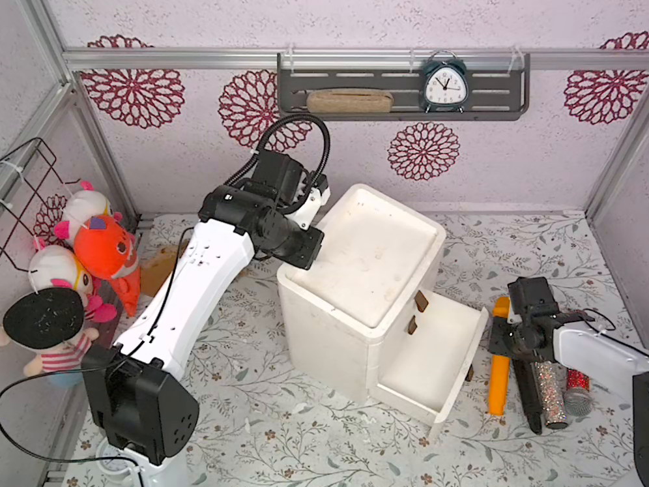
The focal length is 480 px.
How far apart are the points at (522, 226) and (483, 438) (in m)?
0.565
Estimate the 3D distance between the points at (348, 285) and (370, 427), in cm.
28.6
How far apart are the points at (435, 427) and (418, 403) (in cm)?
5.0
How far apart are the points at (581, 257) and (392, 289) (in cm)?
61.2
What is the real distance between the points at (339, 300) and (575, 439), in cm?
51.0
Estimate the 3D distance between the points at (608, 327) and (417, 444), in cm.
49.6
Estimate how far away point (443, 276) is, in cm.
112.4
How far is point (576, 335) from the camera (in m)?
0.638
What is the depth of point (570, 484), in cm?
83.1
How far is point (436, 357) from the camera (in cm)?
100.6
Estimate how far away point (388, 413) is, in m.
0.913
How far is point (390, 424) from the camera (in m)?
0.896
